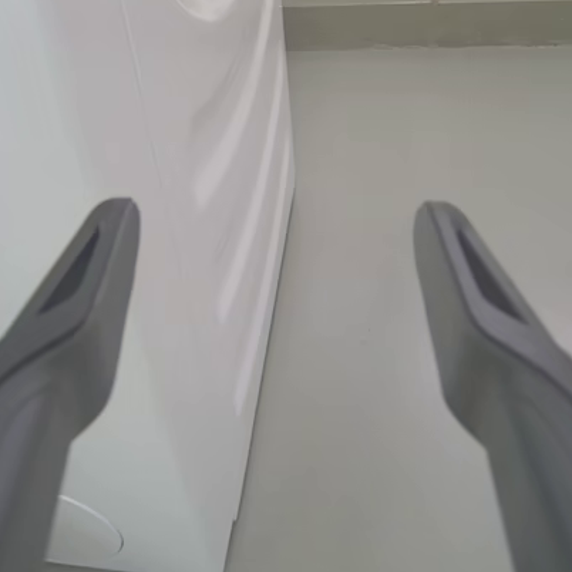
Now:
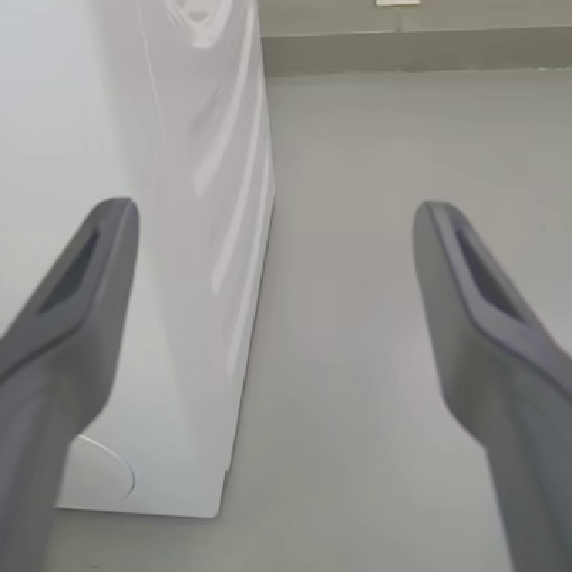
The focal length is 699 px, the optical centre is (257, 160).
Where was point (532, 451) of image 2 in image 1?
on the gripper
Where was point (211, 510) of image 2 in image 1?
out of view
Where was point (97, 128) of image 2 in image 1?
[52, 131]
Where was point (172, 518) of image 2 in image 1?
out of view
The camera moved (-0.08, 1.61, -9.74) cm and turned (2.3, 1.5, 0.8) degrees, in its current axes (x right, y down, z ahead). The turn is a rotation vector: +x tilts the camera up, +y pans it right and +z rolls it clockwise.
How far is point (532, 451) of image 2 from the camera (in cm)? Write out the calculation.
Match in image 1: it moves with the camera, so can't triangulate
Estimated depth ≈ 7.0 cm
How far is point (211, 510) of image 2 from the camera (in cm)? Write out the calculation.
Match in image 1: out of view, so can't triangulate
Estimated depth ≈ 53.3 cm
